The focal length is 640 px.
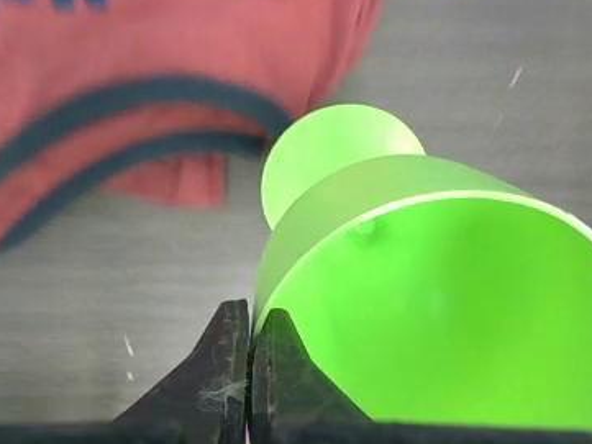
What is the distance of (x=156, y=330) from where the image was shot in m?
0.366

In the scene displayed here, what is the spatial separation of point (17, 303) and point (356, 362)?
0.245 metres

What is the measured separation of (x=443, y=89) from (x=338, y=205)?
267 mm

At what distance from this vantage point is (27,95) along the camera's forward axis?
0.997 ft

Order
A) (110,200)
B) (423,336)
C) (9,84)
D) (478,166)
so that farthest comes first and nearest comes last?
(478,166), (110,200), (9,84), (423,336)

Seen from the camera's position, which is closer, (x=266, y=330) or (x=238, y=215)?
(x=266, y=330)

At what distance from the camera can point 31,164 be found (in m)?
0.311

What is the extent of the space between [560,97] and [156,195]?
0.796 feet

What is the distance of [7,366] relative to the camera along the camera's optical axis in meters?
0.356

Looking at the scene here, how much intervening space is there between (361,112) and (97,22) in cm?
15.0

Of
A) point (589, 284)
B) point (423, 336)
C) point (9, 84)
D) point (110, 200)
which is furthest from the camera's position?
point (110, 200)

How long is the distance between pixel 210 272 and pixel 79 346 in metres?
0.087

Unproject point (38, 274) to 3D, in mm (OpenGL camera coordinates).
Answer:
(-146, -30, -355)

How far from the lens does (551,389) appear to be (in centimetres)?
15.2

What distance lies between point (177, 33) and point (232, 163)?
0.077 m

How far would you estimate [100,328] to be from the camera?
1.186 ft

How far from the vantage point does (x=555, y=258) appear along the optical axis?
153mm

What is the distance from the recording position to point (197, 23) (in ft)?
1.083

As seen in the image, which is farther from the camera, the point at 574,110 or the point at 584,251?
the point at 574,110

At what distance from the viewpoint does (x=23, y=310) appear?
0.355 meters

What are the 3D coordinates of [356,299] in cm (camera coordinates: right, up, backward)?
(1.8, -2.4, -19.8)

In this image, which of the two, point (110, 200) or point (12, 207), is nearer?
point (12, 207)

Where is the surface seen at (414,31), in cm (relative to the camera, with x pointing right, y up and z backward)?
(6.7, 10.9, -37.6)
